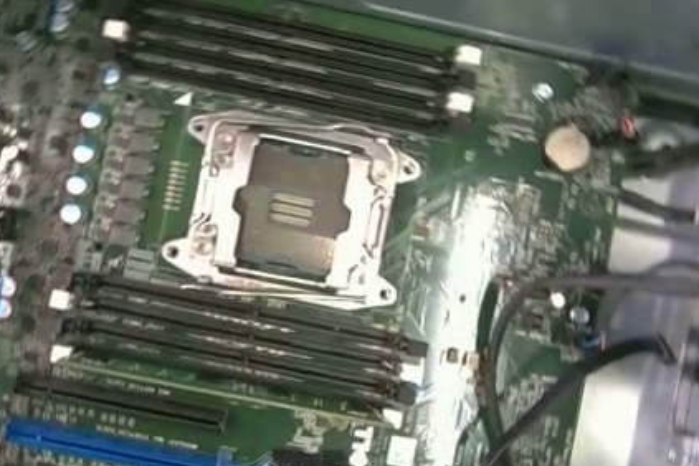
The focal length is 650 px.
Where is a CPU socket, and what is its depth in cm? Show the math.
Pixel: (293, 195)
Endpoints: (196, 190), (385, 226)
Size in the image = sqrt((385 - 196)**2 + (226 - 190)**2) = 192 px
Actual size ~ 8.4 cm
Distance = focal length * actual size / size in the image = 650 * 8.4 / 192 = 28.4 cm
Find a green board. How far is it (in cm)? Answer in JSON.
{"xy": [485, 215], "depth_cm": 29.2}
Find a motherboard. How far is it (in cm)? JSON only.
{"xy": [227, 215], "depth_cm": 28.2}
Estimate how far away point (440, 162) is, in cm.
29.2
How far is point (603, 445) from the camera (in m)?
0.301
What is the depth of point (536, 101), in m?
0.294
